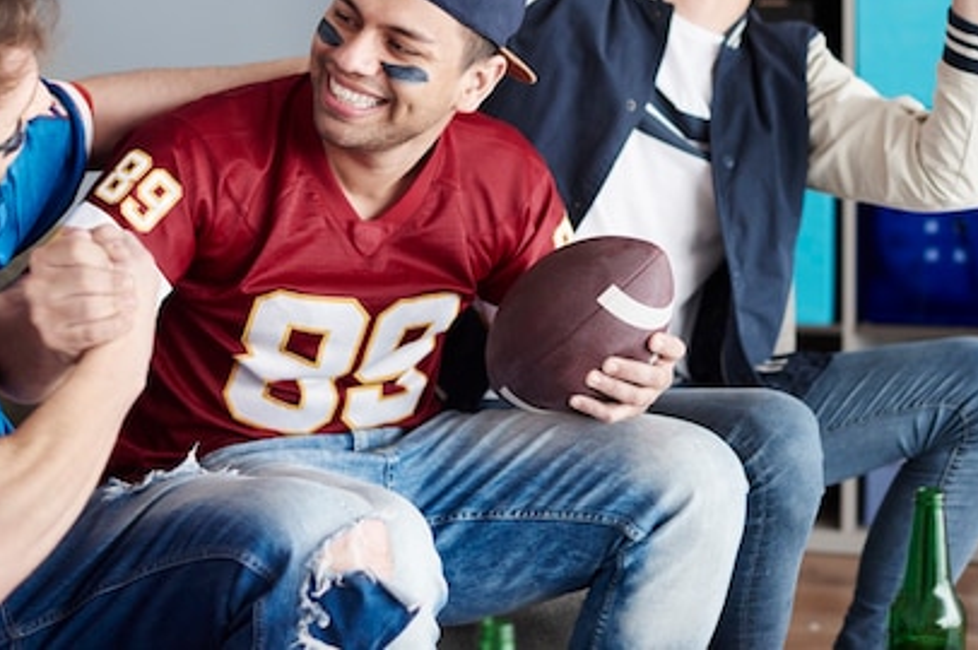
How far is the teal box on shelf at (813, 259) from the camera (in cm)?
384.4
